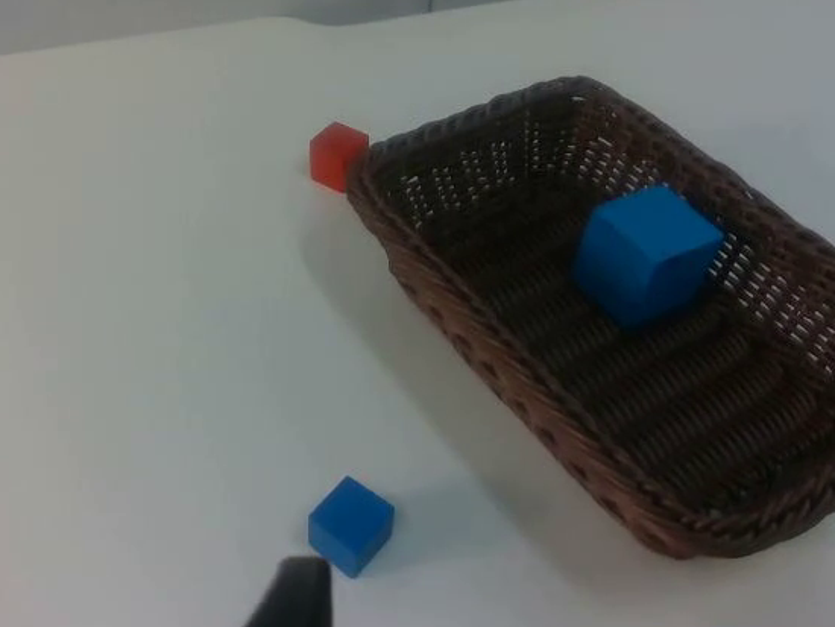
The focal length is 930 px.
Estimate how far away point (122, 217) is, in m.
0.58
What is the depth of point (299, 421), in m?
0.48
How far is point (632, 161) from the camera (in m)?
0.55
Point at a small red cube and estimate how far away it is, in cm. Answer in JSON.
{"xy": [337, 152], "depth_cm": 58.3}
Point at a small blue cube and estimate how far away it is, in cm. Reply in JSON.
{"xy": [349, 523], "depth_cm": 42.0}
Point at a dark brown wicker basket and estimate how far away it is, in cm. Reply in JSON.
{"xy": [471, 345], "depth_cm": 46.1}
